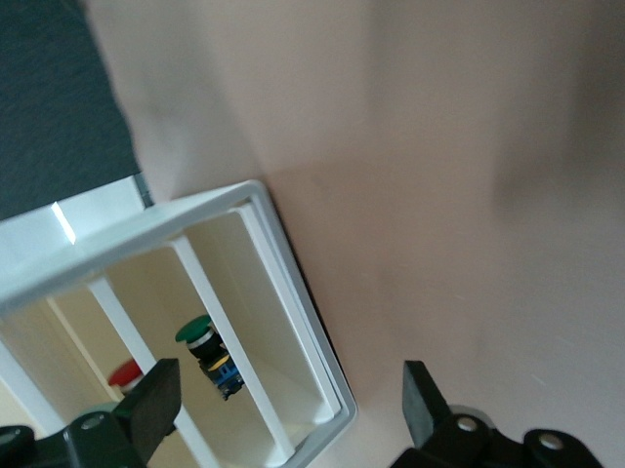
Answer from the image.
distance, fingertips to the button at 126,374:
261 mm
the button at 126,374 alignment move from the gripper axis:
168 mm left, 83 mm down
